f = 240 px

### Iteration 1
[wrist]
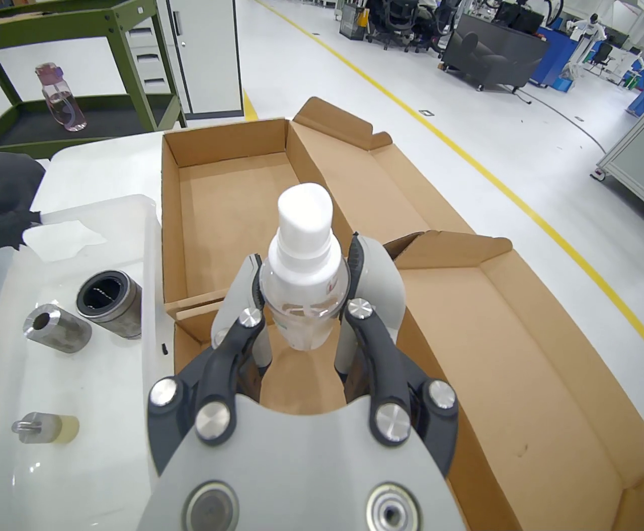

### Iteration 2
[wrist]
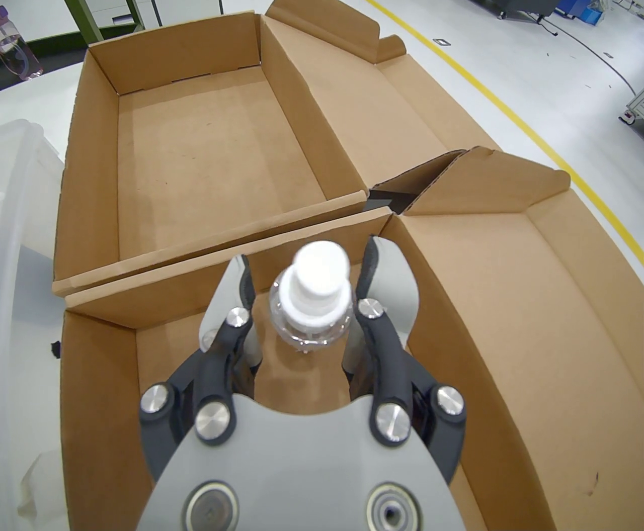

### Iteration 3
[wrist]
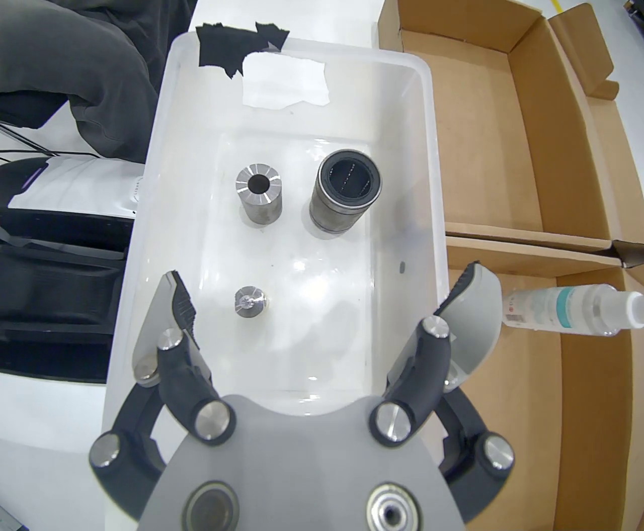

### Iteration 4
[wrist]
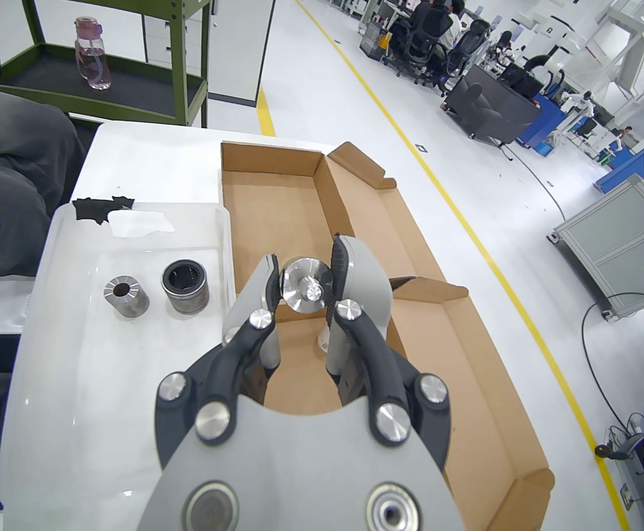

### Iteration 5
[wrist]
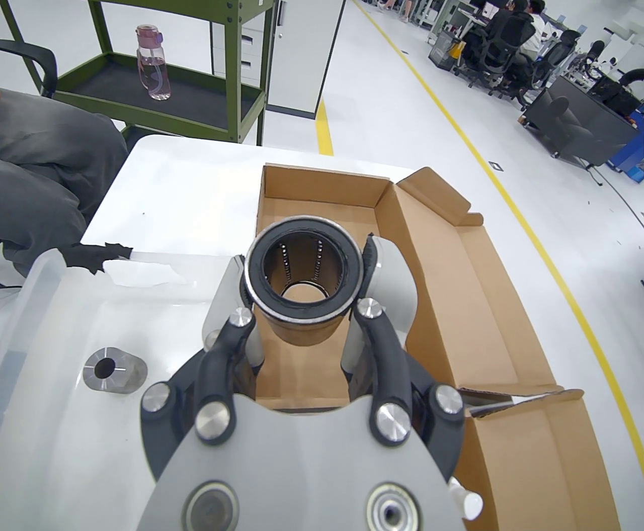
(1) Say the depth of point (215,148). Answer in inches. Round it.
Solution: 18
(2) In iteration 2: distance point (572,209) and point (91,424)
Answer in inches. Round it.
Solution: 18
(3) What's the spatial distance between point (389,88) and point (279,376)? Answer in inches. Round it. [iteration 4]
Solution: 148
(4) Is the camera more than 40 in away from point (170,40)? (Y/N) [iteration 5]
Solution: Y
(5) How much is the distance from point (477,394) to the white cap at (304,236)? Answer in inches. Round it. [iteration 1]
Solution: 9
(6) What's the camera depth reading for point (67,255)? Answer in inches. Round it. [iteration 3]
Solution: 19
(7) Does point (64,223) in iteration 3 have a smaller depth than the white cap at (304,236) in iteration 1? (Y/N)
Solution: N
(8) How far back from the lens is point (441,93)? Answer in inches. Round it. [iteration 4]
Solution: 154
